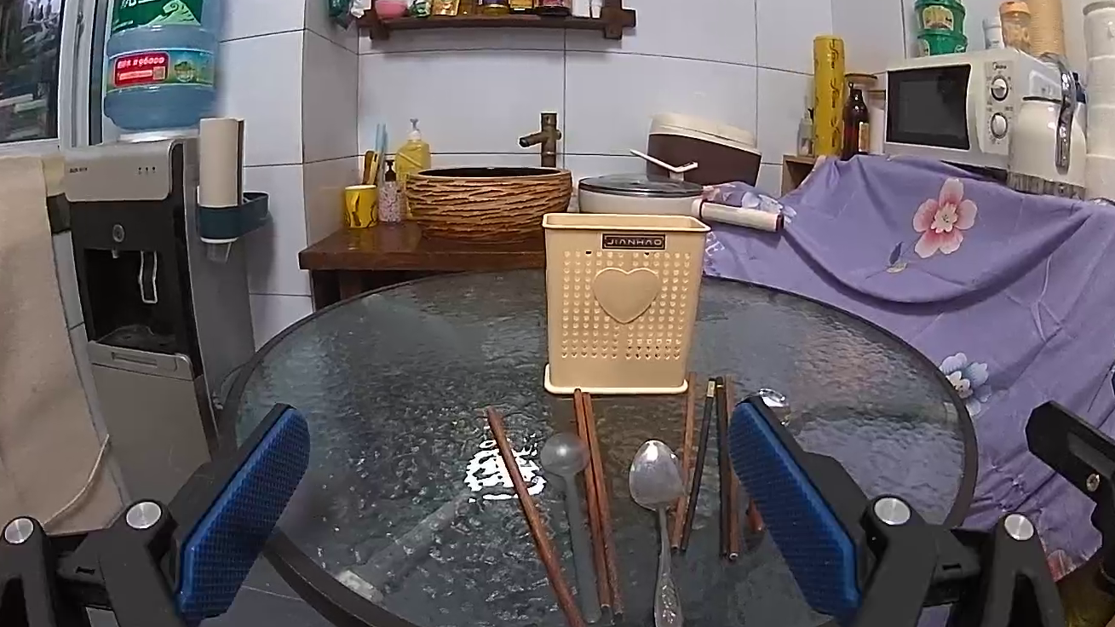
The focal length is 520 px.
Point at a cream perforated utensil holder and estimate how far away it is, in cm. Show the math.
Position in the image: (623, 278)
Endpoints: (547, 303), (697, 304)
Apparent size = √((697 - 547)² + (304 - 303)²) = 150 px
Actual size ≈ 13.2 cm
Depth = focal length · actual size / apparent size = 520 · 13.2 / 150 = 45.8 cm
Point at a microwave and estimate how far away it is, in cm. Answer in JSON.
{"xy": [949, 105], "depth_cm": 81.3}
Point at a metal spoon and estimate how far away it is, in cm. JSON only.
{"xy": [656, 478], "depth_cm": 31.3}
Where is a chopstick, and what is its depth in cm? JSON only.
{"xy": [495, 420], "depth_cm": 41.7}
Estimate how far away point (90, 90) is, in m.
0.850
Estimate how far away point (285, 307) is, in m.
1.127
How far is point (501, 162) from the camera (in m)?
1.464
